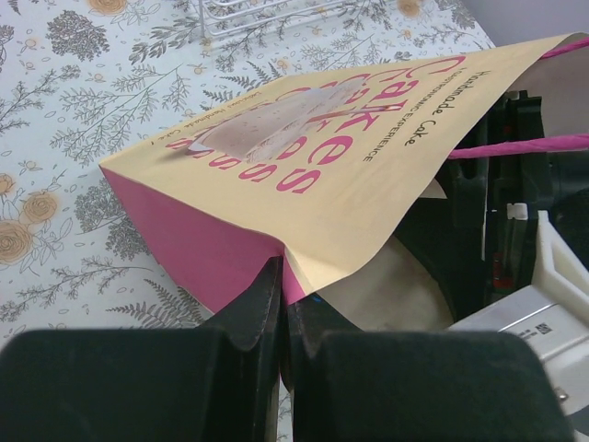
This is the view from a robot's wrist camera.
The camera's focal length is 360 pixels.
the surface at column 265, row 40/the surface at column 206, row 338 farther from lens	The surface at column 265, row 40
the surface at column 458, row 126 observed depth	6 inches
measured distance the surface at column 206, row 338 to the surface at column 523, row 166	6 inches
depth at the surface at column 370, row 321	9 inches
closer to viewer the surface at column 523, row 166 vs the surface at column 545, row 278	The surface at column 545, row 278
